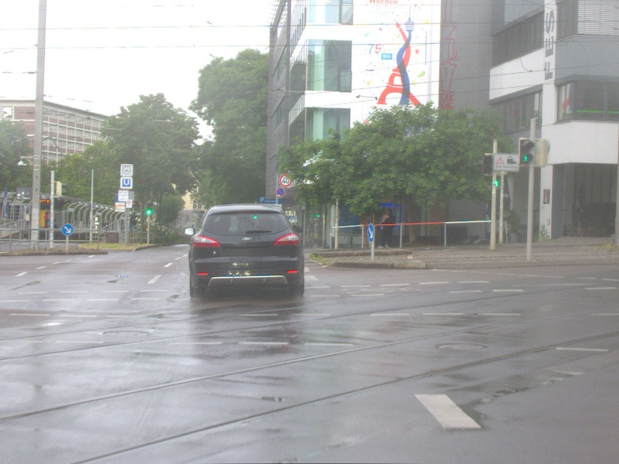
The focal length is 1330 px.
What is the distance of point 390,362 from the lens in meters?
12.7

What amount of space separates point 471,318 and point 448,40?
4513 cm

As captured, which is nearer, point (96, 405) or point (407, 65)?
point (96, 405)

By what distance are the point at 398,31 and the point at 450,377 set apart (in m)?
50.2

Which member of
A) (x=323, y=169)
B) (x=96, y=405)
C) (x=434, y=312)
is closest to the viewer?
(x=96, y=405)

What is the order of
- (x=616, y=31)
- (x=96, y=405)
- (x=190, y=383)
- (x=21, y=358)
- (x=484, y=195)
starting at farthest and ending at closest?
(x=484, y=195), (x=616, y=31), (x=21, y=358), (x=190, y=383), (x=96, y=405)

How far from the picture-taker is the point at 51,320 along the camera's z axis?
56.4 feet

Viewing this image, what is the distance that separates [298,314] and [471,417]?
9.94 metres

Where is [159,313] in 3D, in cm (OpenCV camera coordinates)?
(-205, 110, 1809)

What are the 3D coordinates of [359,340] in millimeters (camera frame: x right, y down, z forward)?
(548, 1161, 14357)

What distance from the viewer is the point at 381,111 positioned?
60803 millimetres

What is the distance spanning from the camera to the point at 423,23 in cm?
6081

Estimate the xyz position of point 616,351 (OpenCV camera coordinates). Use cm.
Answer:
(322, 124, 1391)

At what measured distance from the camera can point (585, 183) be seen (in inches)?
2297

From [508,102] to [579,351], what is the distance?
151 feet

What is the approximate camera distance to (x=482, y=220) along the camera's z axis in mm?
58682

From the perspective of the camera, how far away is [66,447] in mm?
8314

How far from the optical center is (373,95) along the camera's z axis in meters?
60.8

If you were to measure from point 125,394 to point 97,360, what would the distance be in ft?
7.34

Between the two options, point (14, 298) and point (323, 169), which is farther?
point (323, 169)

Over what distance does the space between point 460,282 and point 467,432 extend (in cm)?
1421

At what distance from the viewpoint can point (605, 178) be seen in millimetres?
60570

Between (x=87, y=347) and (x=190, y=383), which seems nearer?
(x=190, y=383)
